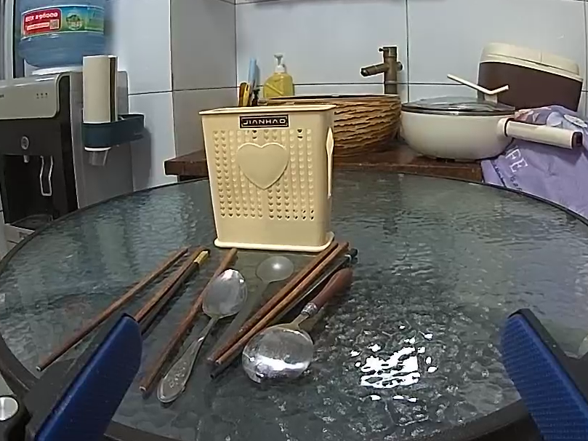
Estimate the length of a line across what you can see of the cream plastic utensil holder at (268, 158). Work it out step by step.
Actual span ≈ 13.5 cm
Edge pixels: (209, 178), (331, 178)
Apparent span = 331 − 209 = 122 px
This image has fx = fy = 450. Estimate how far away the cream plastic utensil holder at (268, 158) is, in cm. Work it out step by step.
Distance = focal length × actual span / apparent span = 450 × 13.5 / 122 = 49.8 cm
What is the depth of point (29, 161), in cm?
102.9
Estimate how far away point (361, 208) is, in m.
0.67
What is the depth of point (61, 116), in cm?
95.3
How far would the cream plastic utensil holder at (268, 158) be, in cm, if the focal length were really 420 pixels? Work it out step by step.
Distance = focal length × actual span / apparent span = 420 × 13.5 / 122 = 46.5 cm
